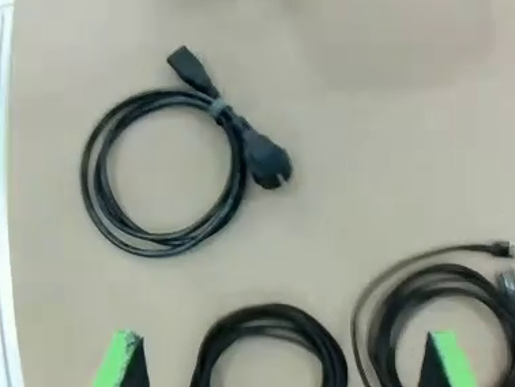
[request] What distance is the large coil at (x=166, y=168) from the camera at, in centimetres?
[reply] about 44.7 cm
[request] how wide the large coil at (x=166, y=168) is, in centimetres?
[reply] about 16.3 cm
